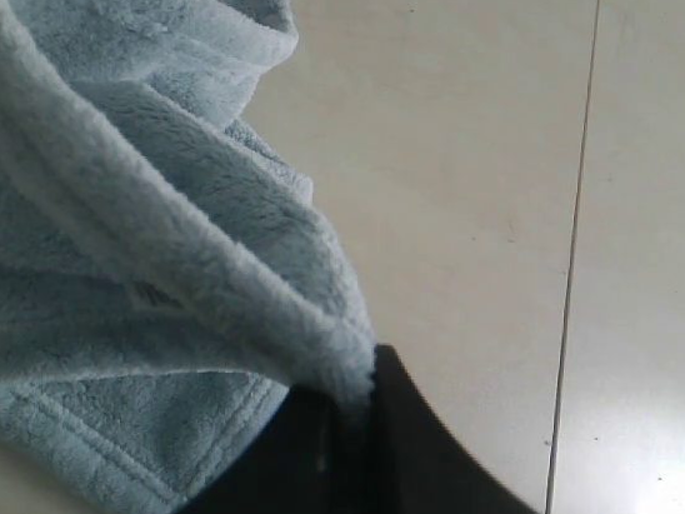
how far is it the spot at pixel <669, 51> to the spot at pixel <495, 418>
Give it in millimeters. About 419 millimeters.
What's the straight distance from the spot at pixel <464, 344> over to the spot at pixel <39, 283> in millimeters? Best guess: 248 millimeters.
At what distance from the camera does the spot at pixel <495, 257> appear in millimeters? 408 millimeters from the camera.
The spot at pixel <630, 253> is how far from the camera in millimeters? Roughly 501 millimeters from the viewpoint.
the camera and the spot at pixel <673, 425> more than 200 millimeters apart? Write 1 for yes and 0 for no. 1
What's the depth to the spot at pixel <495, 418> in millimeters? 390 millimeters from the camera.
